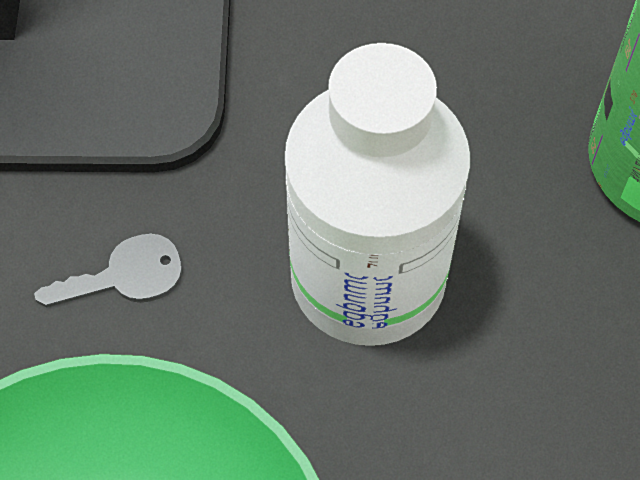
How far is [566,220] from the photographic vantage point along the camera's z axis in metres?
0.475

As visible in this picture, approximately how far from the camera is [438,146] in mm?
376

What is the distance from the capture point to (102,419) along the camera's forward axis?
415 mm

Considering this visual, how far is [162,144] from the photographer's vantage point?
479 mm

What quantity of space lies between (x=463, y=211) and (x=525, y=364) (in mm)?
64

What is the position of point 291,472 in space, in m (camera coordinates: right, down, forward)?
(-0.009, 0.071, 0.391)

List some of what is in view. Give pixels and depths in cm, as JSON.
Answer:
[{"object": "key", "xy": [124, 274], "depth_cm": 46.1}]

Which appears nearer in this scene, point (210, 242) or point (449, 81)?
point (210, 242)

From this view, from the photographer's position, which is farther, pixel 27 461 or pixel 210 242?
pixel 210 242

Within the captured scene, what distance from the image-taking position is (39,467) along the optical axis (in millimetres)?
416

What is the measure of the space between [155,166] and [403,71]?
0.478ft

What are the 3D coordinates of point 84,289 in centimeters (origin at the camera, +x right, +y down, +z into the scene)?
(-8.4, 1.8, 45.9)

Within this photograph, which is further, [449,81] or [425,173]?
[449,81]

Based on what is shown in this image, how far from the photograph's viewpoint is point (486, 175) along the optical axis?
48.4 centimetres

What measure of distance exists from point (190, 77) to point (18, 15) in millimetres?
75

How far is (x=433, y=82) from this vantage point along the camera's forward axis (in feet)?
1.184

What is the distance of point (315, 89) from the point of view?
0.502 meters

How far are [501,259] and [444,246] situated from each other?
6.6 centimetres
